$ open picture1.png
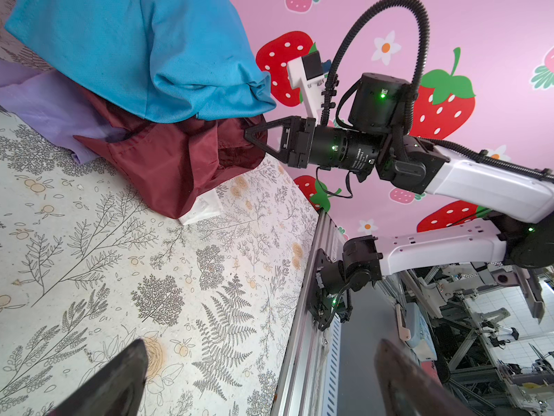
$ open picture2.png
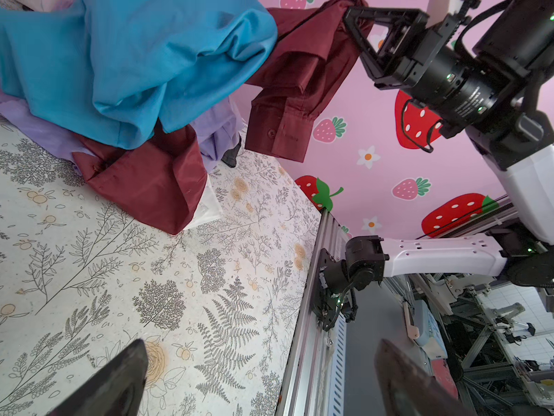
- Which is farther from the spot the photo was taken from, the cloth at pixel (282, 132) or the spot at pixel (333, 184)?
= spot at pixel (333, 184)
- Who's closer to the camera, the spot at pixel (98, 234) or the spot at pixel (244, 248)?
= spot at pixel (98, 234)
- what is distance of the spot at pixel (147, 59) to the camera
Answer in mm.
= 206
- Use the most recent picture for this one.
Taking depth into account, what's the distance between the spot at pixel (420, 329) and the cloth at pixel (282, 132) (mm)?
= 763
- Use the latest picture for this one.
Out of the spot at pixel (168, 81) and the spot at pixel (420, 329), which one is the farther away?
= spot at pixel (420, 329)
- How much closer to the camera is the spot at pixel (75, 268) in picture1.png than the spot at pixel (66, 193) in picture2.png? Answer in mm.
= 35
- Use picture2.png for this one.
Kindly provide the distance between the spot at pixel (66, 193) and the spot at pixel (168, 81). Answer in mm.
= 167
